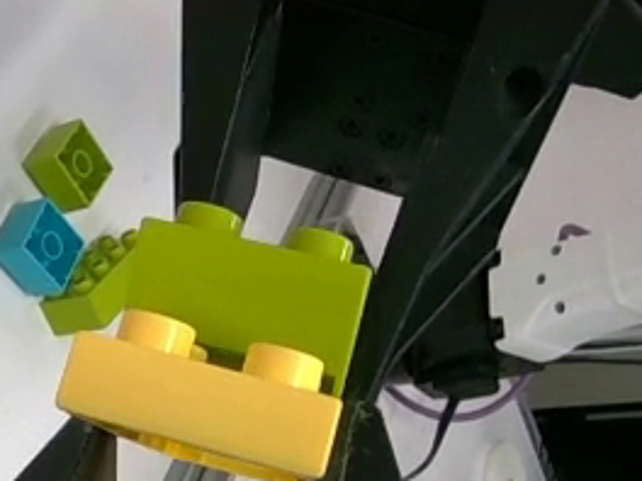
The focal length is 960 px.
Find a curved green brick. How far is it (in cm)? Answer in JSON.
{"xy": [246, 292], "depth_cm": 12.7}
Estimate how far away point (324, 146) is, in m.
0.233
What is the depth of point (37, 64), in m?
0.476
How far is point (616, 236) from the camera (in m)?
0.527
